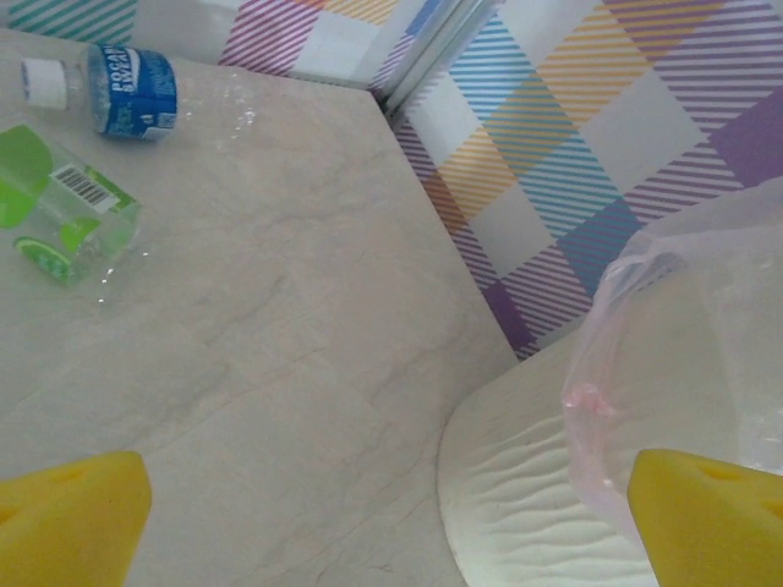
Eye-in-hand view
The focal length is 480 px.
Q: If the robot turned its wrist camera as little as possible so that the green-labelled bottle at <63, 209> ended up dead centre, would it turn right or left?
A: Left
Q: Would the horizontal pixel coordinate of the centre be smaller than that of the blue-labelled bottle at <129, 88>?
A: No
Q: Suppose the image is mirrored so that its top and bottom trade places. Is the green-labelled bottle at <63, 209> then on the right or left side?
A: Left
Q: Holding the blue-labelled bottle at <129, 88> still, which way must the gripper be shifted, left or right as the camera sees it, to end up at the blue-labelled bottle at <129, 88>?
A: Left
